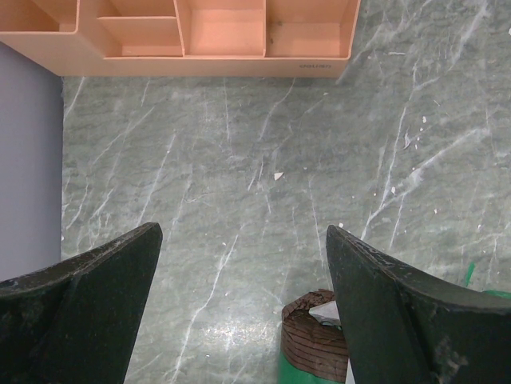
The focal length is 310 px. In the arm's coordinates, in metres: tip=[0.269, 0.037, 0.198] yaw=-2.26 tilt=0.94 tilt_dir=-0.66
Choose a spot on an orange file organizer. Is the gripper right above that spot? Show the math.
Orange file organizer: pixel (227, 36)
Where the gripper would land: (265, 224)
Offset right in the image ≈ -0.039 m
Offset up in the image ≈ 0.195 m
Image right, in the arm's axes = (cos(yaw), sin(yaw)) = (cos(-2.26), sin(-2.26)) = (-0.636, -0.772)
Image up, in the arm's axes = (-sin(yaw), cos(yaw)) = (0.772, -0.636)
Move = offset right × image right + offset up × image up = -0.039 × (-0.636, -0.772) + 0.195 × (0.772, -0.636) = (0.175, -0.094) m
Goal = tip + move = (0.269, 0.037) + (0.175, -0.094) = (0.444, -0.057) m
Length of the move = √(0.175² + (-0.094)²) = 0.199 m
Lined up (within 0.02 m)? 0.199 ≥ 0.02, so no
